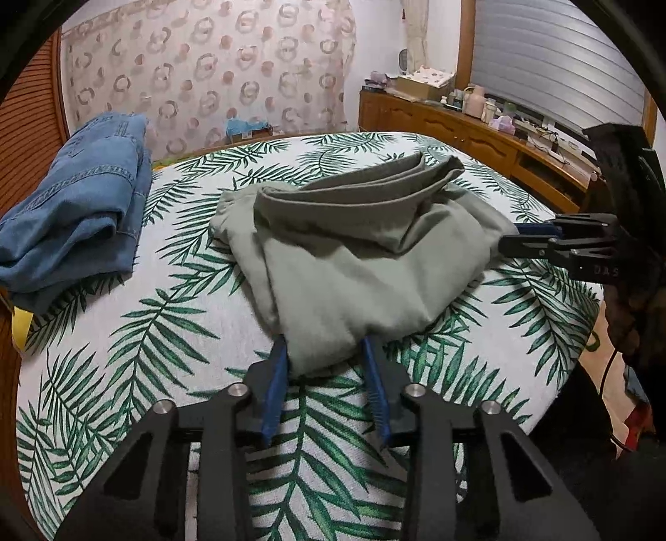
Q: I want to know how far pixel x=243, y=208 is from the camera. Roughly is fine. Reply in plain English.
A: From the lens, pixel x=243, y=208 is about 18 centimetres away.
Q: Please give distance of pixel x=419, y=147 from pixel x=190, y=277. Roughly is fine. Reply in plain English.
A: The distance of pixel x=419, y=147 from pixel x=190, y=277 is about 42 centimetres.
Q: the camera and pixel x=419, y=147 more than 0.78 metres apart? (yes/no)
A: no
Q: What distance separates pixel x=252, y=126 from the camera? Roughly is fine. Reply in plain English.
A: Pixel x=252, y=126 lies at roughly 166 centimetres from the camera.
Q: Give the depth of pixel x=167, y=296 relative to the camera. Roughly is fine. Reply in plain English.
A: The range from the camera to pixel x=167, y=296 is 15 centimetres.
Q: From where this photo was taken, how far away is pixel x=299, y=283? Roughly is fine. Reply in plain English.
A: The estimated depth of pixel x=299, y=283 from the camera is 13 centimetres.
